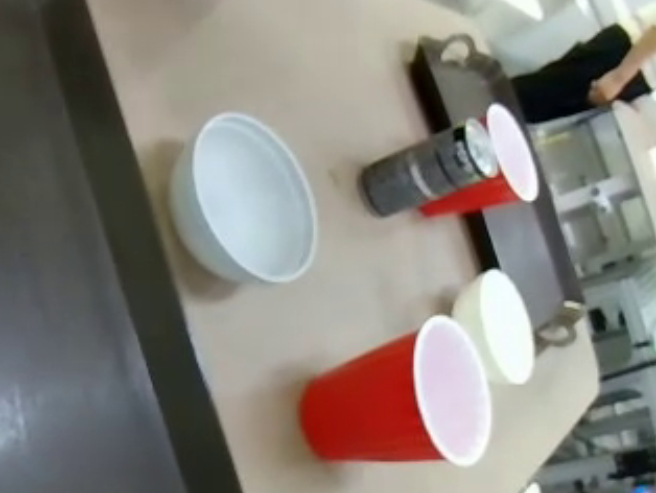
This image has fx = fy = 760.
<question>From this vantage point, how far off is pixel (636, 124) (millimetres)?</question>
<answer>2292</answer>
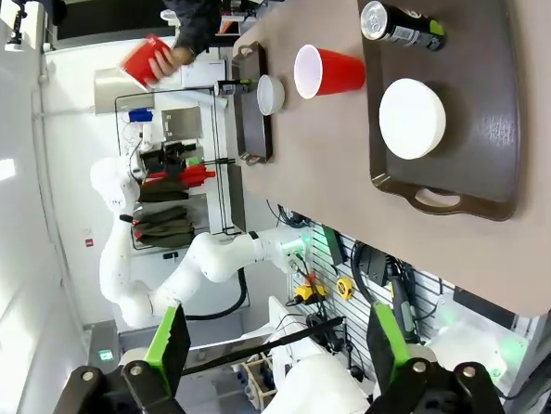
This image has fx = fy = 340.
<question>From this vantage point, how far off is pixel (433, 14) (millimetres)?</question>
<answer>395</answer>
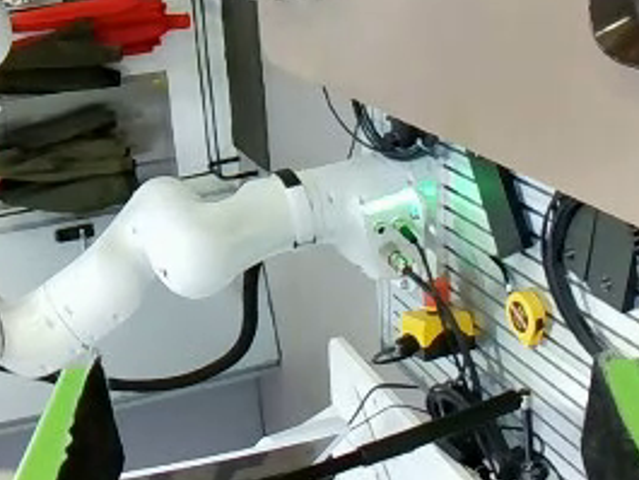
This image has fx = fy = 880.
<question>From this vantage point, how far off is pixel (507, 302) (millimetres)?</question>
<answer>1050</answer>
